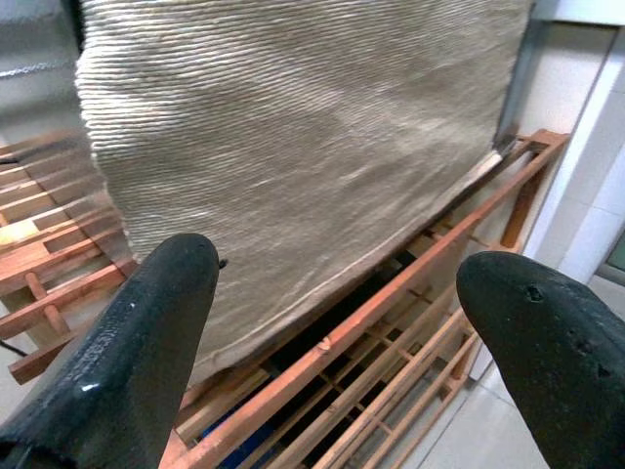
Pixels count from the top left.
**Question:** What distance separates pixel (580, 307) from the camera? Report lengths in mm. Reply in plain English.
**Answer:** Measured from the camera, pixel (580, 307) is 66 millimetres away.

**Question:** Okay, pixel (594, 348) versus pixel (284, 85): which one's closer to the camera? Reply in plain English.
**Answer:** Of pixel (594, 348) and pixel (284, 85), the one in front from the camera's view is pixel (594, 348).

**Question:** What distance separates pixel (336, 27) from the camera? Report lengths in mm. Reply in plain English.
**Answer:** The camera depth at pixel (336, 27) is 151 millimetres.

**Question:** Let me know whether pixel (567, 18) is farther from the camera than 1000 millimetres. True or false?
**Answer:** false

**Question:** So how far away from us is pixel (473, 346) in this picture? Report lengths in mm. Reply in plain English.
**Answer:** In this image, the depth of pixel (473, 346) is roughly 720 millimetres.

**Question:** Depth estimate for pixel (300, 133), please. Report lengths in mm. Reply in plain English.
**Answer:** Pixel (300, 133) is at a depth of 160 millimetres.

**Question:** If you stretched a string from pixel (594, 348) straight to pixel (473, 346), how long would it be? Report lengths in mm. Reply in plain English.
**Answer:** distance from pixel (594, 348) to pixel (473, 346) is roughly 734 millimetres

